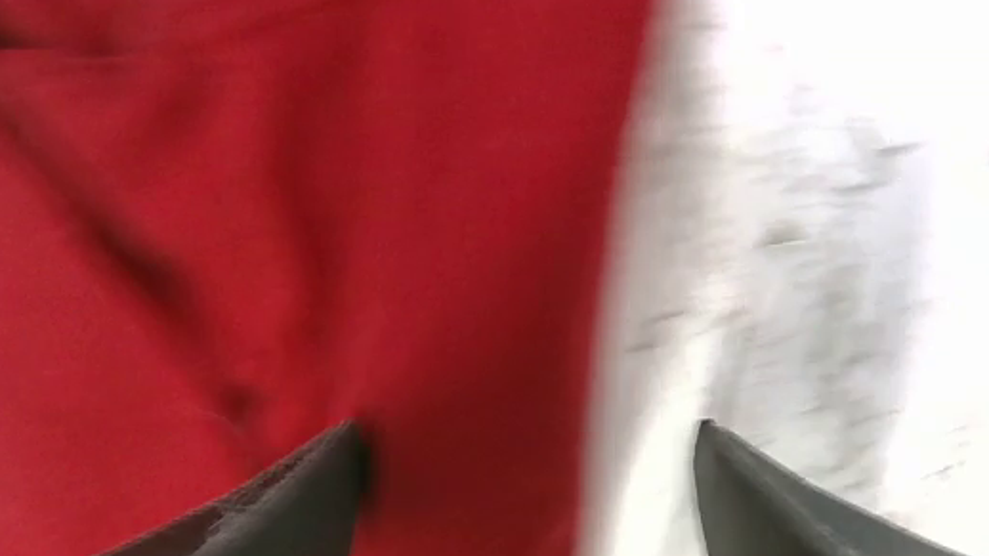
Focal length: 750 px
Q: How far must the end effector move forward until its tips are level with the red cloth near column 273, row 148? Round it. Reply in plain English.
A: Along the tool axis, the red cloth near column 273, row 148 sits beyond the tool tip by 5 centimetres.
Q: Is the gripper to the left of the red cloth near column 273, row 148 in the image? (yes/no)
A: No
